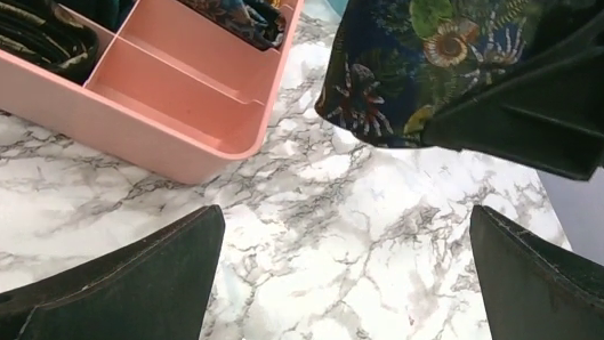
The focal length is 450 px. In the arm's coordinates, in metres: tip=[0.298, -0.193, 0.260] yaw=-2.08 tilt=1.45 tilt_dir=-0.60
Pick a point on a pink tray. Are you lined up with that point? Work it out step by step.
Pink tray: at (178, 97)
Spot straight below the gripper: (143, 328)
Error right in the image ≈ -0.024 m (measured in the arm's xy plane; from this camera angle, the point appears right of the landing spot)
Error up in the image ≈ 0.171 m
Image right, in the arm's axes = (cos(yaw), sin(yaw)) = (cos(-2.08), sin(-2.08)) = (-0.487, -0.873)
Image up, in the arm's axes = (-sin(yaw), cos(yaw)) = (0.873, -0.487)
Move = error right × image right + error up × image up = -0.024 × (-0.487, -0.873) + 0.171 × (0.873, -0.487) = (0.161, -0.062) m
Target = tip + move = (0.298, -0.193) + (0.161, -0.062) = (0.459, -0.255) m
Length of the move = √(0.161² + (-0.062)²) = 0.173 m
Lined up (within 0.02 m)? 0.173 ≥ 0.02, so no
